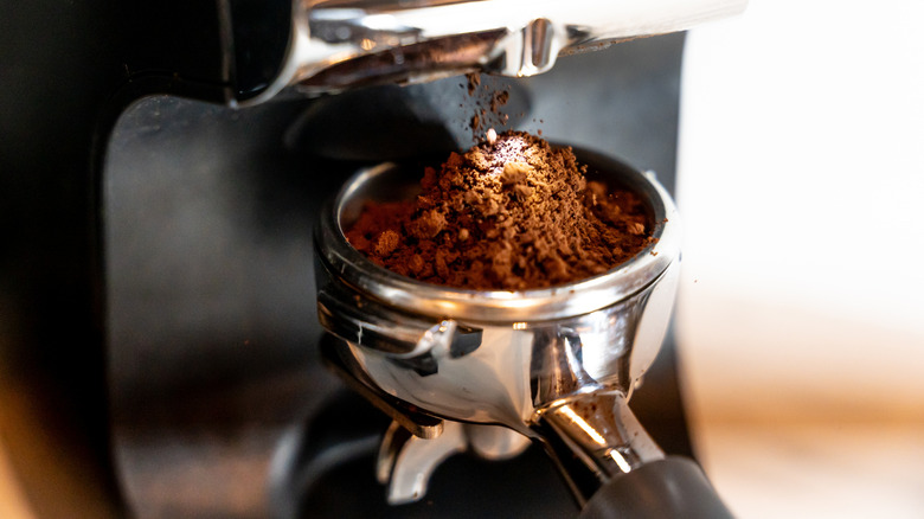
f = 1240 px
Work out how long the coffee grounds mound is.
Options: 3 cm | 6 cm

6 cm

how big is the stainless steel basket rim lengthwise
Options: 7 cm | 4 cm | 3 cm

7 cm

At what distance from the camera does the stainless steel basket rim appear?
Options: 85 cm | 23 cm | 35 cm | 55 cm

23 cm

